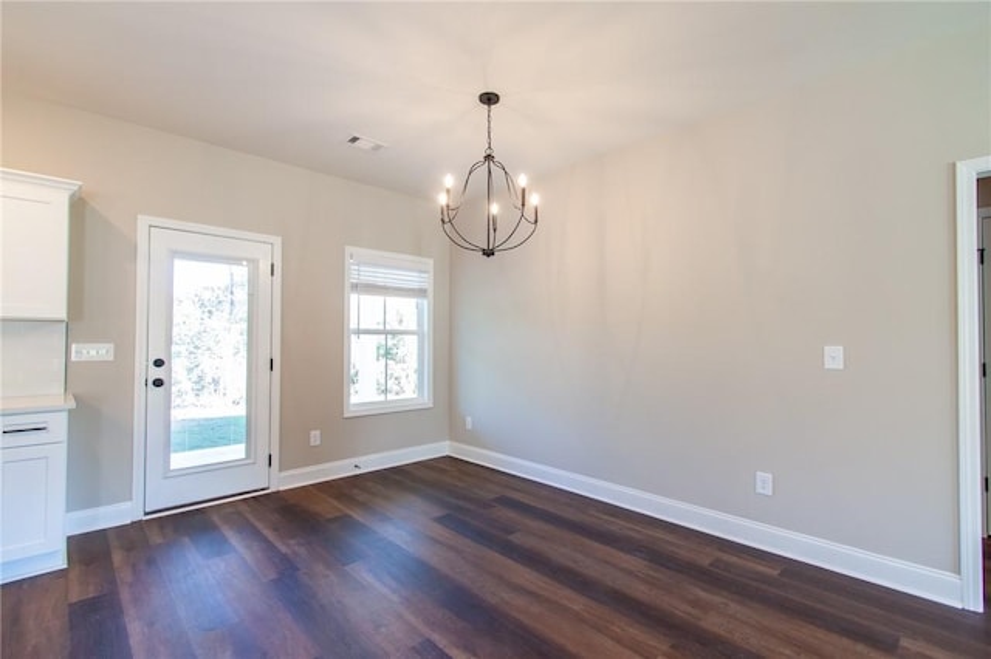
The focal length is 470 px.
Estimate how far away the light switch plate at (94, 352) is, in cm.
323.0
